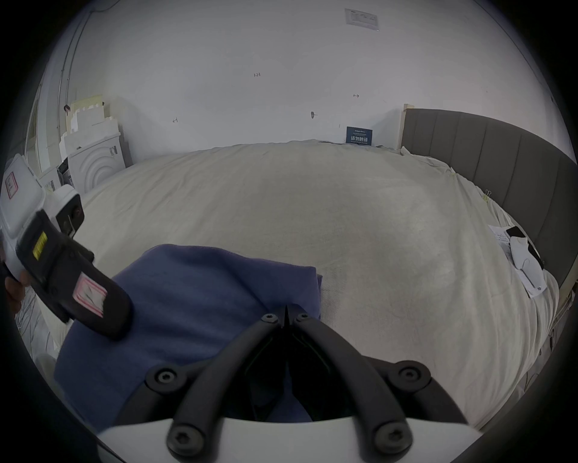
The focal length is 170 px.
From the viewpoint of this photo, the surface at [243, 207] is 11 in away.
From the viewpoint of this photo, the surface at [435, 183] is 14 in away.
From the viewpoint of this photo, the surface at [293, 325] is 3 in away.
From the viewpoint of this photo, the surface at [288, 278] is 5 in away.
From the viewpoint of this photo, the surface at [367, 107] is 33 in away.
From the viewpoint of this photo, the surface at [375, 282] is 6 in away.
